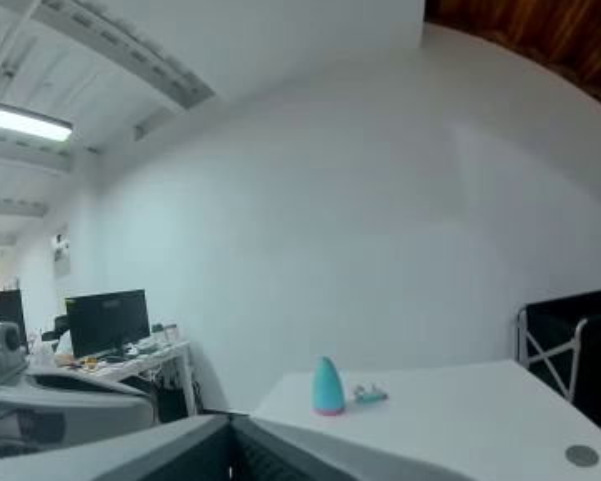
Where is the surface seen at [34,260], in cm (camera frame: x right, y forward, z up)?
(-390.0, 242.9, -11.1)

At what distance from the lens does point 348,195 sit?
1581 mm

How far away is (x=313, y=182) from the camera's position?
5.388 feet

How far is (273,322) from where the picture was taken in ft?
5.30

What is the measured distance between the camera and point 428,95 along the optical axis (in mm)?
1512

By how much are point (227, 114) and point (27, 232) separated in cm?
397.0

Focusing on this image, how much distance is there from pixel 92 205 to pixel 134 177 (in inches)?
24.87

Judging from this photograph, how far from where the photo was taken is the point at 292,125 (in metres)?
1.71

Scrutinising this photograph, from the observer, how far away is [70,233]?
78.97 inches

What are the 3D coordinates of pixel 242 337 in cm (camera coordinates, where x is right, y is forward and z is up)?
(-39.7, 166.1, -68.4)

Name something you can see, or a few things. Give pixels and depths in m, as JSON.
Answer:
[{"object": "bottle", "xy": [328, 386], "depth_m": 0.556}]

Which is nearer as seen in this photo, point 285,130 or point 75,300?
point 75,300

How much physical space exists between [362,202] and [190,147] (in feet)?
4.60

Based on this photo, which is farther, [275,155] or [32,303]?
[32,303]

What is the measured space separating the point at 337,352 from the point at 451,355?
0.68 metres

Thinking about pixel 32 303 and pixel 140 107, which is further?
pixel 32 303

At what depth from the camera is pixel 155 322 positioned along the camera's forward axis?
186.0 cm

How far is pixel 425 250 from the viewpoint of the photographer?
1.44 meters
